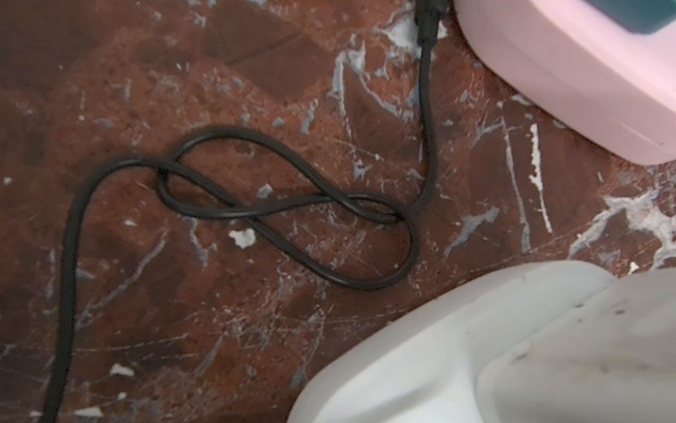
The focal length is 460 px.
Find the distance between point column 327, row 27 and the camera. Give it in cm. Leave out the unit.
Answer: 13.9
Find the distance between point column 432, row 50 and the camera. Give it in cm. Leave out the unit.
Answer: 14.6
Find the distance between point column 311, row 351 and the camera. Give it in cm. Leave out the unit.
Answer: 12.0
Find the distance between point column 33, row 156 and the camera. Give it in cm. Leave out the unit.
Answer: 11.5
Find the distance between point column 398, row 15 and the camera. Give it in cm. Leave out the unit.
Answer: 14.5
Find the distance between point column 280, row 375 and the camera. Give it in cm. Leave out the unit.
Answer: 11.7
